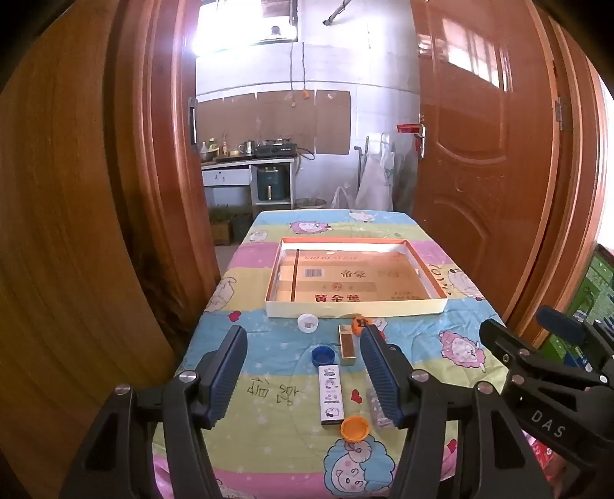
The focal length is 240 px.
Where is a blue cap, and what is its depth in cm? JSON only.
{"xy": [323, 356], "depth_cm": 29.4}
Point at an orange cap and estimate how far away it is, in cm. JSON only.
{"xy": [355, 429], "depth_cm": 20.2}
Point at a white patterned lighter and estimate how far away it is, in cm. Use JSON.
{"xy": [331, 395], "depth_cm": 23.7}
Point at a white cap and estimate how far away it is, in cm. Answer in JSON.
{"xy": [308, 323], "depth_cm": 34.1}
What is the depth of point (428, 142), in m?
0.939
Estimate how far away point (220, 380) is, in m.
0.077
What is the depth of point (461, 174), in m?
0.730
